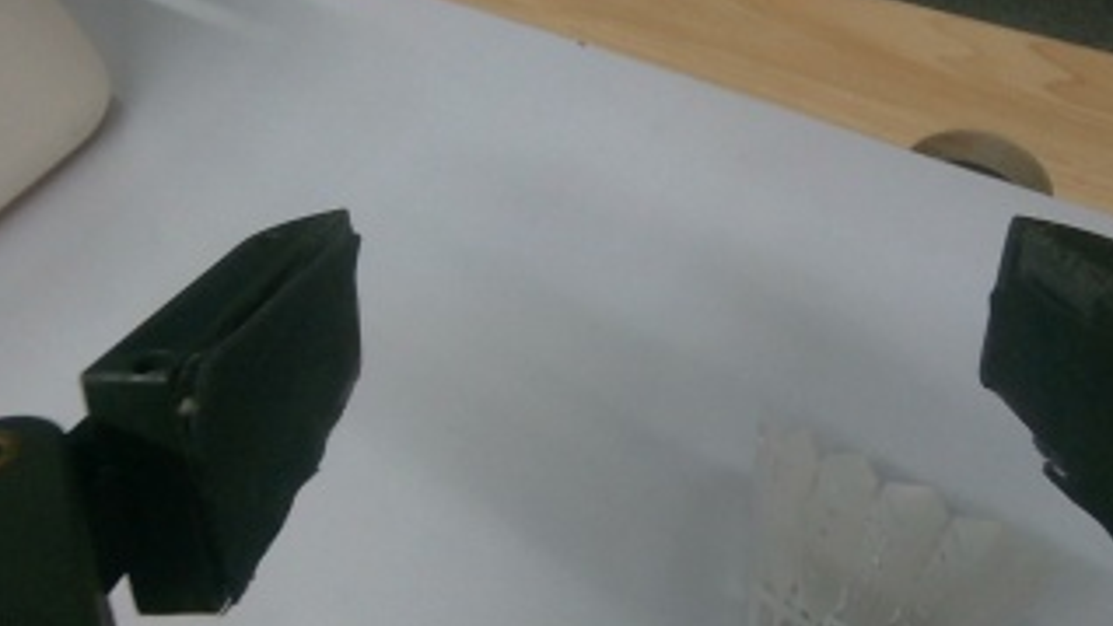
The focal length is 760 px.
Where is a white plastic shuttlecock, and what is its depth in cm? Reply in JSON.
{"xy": [848, 585], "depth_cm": 17.9}
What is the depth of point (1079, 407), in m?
0.076
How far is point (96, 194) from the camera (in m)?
0.285
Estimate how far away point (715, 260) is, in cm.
23.8
